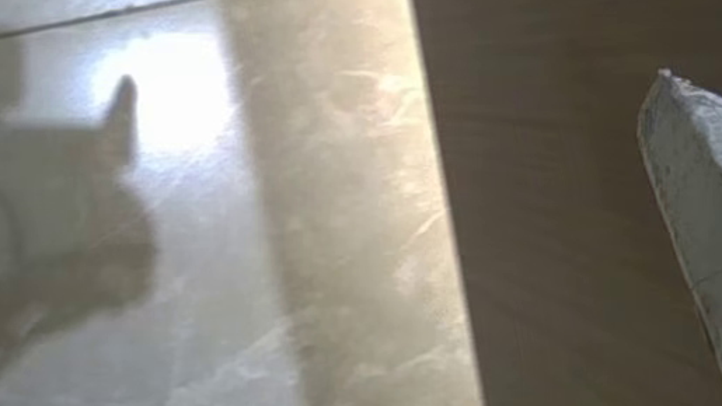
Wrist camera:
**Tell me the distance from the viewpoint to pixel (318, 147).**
Approximately 639 mm

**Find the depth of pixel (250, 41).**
Approximately 616 mm

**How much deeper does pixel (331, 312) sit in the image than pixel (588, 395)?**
Approximately 280 mm

